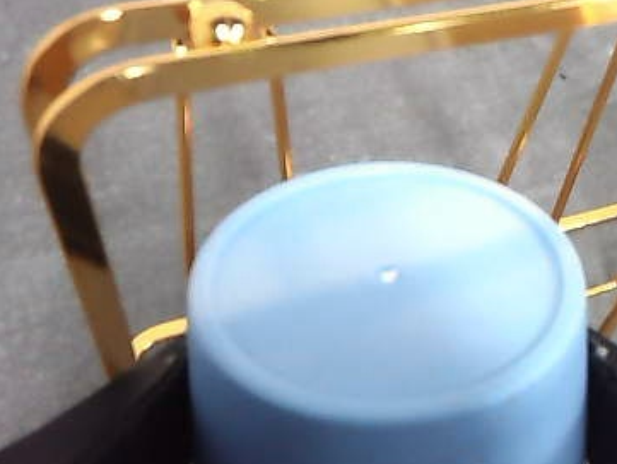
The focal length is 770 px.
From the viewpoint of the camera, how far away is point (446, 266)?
0.330 feet

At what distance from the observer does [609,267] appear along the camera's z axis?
0.991 feet

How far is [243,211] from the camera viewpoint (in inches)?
4.36

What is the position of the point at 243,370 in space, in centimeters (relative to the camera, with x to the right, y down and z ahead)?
(-0.7, 1.6, 9.0)

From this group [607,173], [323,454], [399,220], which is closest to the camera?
[323,454]

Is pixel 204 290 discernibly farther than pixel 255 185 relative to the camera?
No

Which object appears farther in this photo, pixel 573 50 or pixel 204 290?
pixel 573 50

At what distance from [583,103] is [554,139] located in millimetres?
32

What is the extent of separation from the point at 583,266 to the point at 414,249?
221mm

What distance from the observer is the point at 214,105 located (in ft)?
1.15

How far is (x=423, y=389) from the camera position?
0.284 ft

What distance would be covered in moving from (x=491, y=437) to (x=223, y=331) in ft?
0.11

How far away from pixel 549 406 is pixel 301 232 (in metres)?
0.04

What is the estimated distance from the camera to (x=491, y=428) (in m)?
0.09

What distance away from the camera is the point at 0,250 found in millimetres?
296

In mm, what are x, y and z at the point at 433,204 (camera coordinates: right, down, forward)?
(18, -4, 110)

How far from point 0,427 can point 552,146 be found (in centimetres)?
24.4

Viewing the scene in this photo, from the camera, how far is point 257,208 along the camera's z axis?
0.11 metres

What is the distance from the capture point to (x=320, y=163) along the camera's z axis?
12.96 inches

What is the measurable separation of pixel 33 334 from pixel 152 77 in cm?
19.3

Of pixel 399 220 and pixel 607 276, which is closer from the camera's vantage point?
pixel 399 220

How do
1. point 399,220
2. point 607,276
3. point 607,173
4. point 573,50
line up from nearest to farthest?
point 399,220 → point 607,276 → point 607,173 → point 573,50

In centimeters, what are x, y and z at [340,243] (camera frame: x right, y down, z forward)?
(0.4, 0.2, 10.5)
